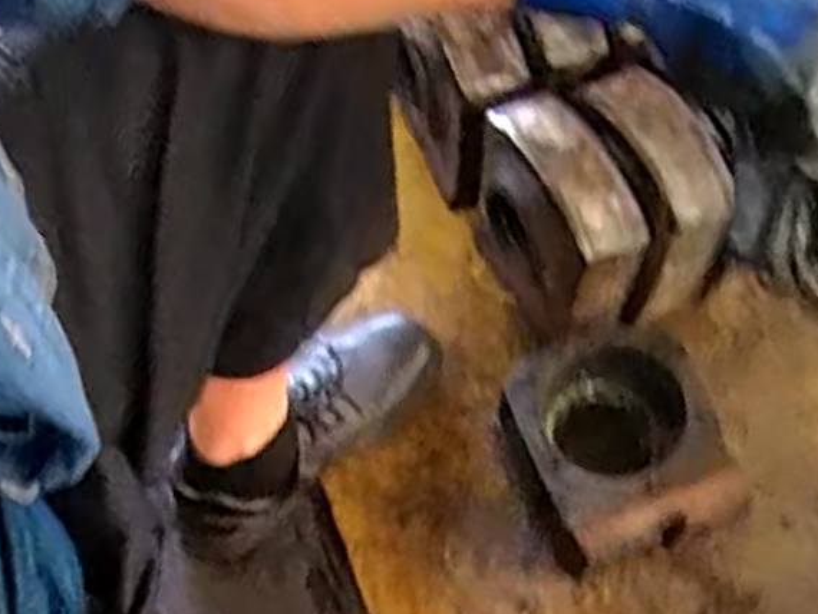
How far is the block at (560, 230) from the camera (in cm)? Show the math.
Edge pixels: (501, 104), (611, 323)
Real span ≈ 21.5 cm
Span in pixels = √((611 − 501)² + (323 − 104)²) = 245 px
Focal length ≈ 960 px
Distance from the camera = focal length × real span / span in pixels = 960 × 21.5 / 245 = 84.2 cm
